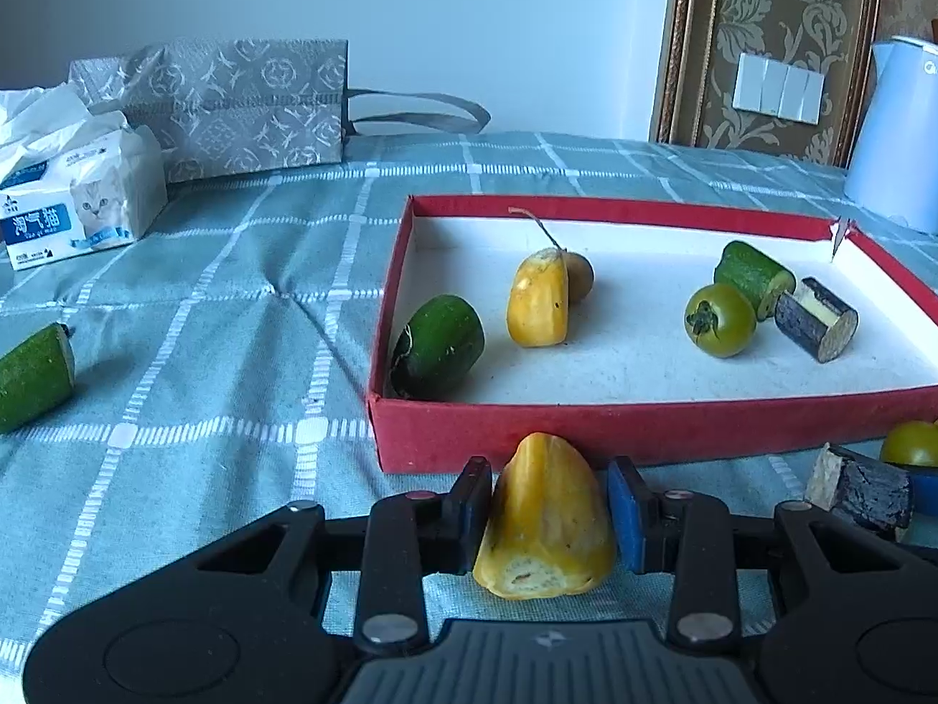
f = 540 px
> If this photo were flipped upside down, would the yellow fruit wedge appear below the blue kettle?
no
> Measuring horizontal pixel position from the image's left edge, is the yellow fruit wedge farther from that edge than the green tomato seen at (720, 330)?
no
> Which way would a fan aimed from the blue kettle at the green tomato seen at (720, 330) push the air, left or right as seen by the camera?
left
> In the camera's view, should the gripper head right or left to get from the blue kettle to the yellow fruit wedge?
left
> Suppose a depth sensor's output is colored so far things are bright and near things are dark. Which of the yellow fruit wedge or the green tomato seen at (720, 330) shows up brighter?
the green tomato
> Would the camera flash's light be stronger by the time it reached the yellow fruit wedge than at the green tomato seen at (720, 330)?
yes
